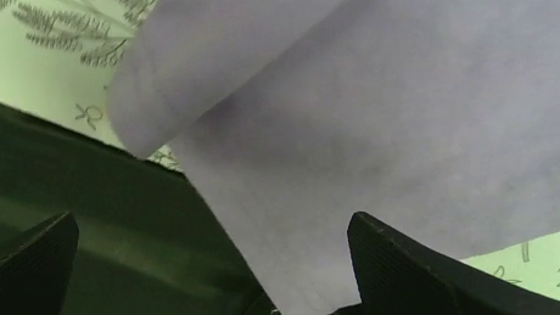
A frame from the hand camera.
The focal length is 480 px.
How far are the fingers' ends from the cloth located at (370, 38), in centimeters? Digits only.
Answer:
7.4
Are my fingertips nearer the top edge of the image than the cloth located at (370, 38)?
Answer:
no
